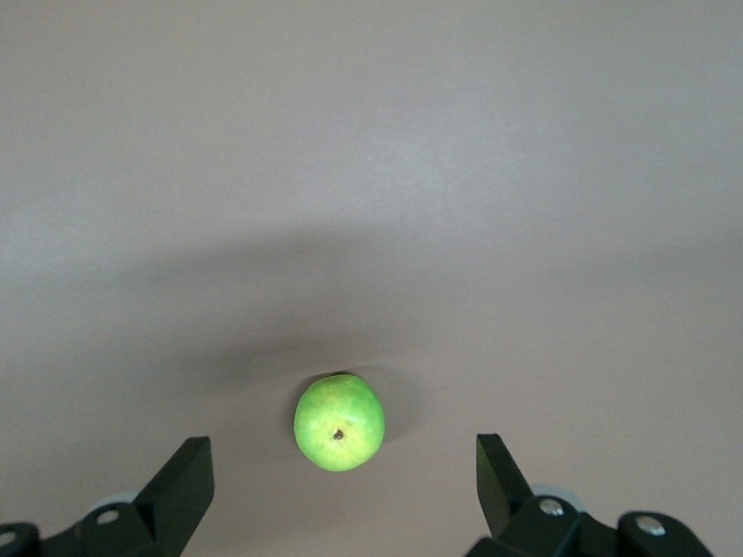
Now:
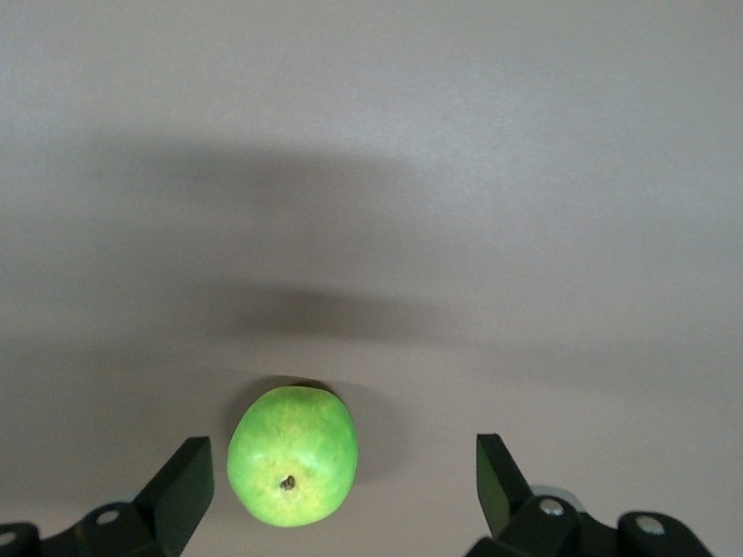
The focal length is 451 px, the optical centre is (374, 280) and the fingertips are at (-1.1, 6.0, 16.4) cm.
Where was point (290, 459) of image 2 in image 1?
[334, 417]
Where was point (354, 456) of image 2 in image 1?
[379, 406]
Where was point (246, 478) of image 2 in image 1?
[310, 439]
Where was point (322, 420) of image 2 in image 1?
[348, 389]
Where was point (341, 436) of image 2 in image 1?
[365, 396]
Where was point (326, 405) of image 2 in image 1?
[349, 380]
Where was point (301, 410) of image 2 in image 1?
[333, 386]
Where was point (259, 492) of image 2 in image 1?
[321, 446]
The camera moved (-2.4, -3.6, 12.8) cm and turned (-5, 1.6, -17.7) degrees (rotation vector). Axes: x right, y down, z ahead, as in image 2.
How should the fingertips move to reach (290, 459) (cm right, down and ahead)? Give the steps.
Match in image 1: (334, 417)
Lens distortion: small
Corrected for the turn = (334, 417) rotated by (5, -1.6, 17.7) degrees = (289, 356)
Disparity in y = 356 − 459 = -103 px
Pixels from centre = 356 − 280 = 76 px
Depth = (focal length × move down − pixels from centre × move ahead) / disparity = (451 × (-3.6) − 76 × 12.8) / (-103) = (-1623.6 − 972.8) / (-103) = -2596.4 / (-103) = 25.2 cm
Right of the camera = (x − centre x) × depth / focal length = (290 − 374) × 25.2 / 451 = -4.7 cm
Down from the camera = (y − centre y) × depth / focal length = (459 − 280) × 25.2 / 451 = 10.0 cm
Offset = (right, down, depth) − fingertips = (-4.7, 10.0, 25.2) − (-1.1, 6.0, 16.4) = (-3.6, 4.0, 8.8) cm
Between the fingers? no
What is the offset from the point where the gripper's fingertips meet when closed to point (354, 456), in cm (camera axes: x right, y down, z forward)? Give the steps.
Match in image 1: (379, 406)
Lens distortion: small
Corrected for the turn = (379, 406) rotated by (5, -1.6, 17.7) degrees = (335, 359)
Disparity in y = 359 − 456 = -97 px
Pixels from centre = 359 − 280 = 79 px
Depth = (focal length × move down − pixels from centre × move ahead) / disparity = (451 × (-3.6) − 79 × 12.8) / (-97) = (-1623.6 − 1011.2) / (-97) = -2634.8 / (-97) = 27.2 cm
Right of the camera = (x − centre x) × depth / focal length = (354 − 374) × 27.2 / 451 = -1.2 cm
Down from the camera = (y − centre y) × depth / focal length = (456 − 280) × 27.2 / 451 = 10.6 cm
Offset = (right, down, depth) − fingertips = (-1.2, 10.6, 27.2) − (-1.1, 6.0, 16.4) = (-0.1, 4.6, 10.8) cm
Between the fingers? no
